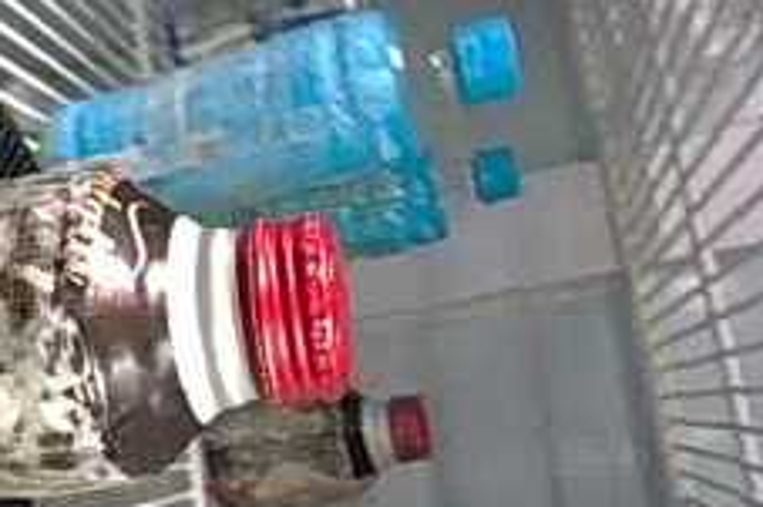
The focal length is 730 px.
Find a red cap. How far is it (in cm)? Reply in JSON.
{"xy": [290, 250], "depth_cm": 14.2}
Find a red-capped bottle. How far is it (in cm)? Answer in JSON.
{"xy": [307, 454], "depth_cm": 40.5}
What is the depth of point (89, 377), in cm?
12.6
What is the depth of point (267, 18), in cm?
45.9
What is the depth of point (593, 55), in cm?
53.0
